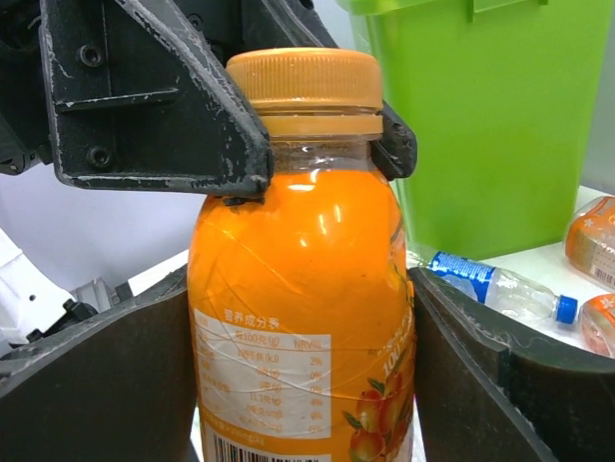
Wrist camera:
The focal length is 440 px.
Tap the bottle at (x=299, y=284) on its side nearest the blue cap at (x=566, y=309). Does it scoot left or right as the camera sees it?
left
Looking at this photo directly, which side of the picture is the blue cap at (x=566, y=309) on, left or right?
right
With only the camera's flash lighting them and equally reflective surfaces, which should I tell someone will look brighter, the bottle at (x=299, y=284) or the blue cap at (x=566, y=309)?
the bottle
